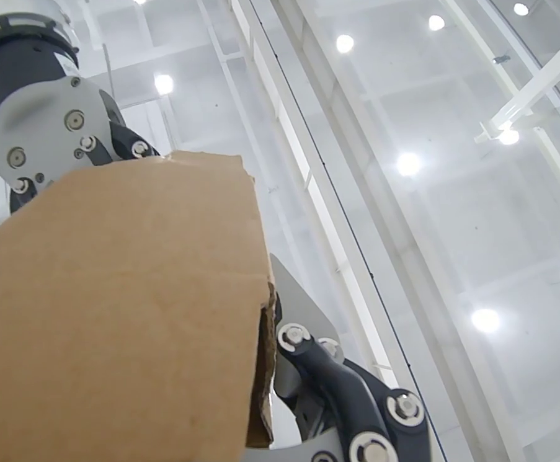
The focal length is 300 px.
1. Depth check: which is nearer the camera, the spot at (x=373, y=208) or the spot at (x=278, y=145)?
The spot at (x=373, y=208).
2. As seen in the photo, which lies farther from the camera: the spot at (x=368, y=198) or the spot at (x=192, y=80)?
The spot at (x=192, y=80).
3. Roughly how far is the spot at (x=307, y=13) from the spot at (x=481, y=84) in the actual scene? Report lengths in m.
4.13 m.
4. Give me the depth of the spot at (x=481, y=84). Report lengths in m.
6.84 m.
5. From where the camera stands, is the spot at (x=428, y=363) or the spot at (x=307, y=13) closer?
The spot at (x=428, y=363).
